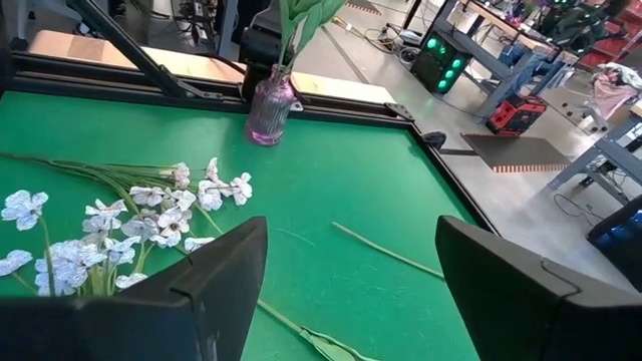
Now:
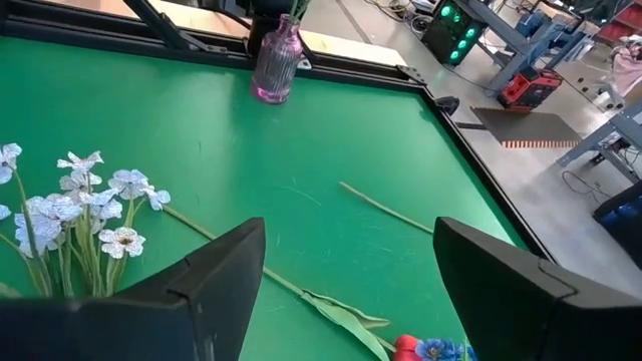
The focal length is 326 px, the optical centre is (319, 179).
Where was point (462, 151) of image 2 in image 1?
[451, 185]
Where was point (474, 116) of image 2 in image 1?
[465, 143]
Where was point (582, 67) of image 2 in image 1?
[565, 93]
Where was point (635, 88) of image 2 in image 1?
[617, 112]
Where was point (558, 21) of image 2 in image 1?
[538, 52]
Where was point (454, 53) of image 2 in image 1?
[442, 82]
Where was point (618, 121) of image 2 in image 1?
[603, 145]
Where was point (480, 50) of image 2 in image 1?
[467, 79]
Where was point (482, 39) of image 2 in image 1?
[467, 69]
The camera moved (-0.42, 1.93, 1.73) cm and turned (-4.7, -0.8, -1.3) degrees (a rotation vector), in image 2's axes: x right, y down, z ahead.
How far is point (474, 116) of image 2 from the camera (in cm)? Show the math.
Same point in image 1: (465, 143)
Lens distortion: small
With the camera's turn undone = (465, 143) rotated by (4.7, 0.8, 1.3) degrees = (473, 119)
Shift in y = 119 - 116 = 3 px, too small to triangulate
Depth: about 282.5 cm
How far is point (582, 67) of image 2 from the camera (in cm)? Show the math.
Same point in image 1: (565, 93)
Lens distortion: small
With the camera's turn undone = (565, 93) rotated by (4.7, 0.8, 1.3) degrees = (581, 69)
Shift in y = 69 - 67 = 2 px, too small to triangulate
Depth: about 457.7 cm
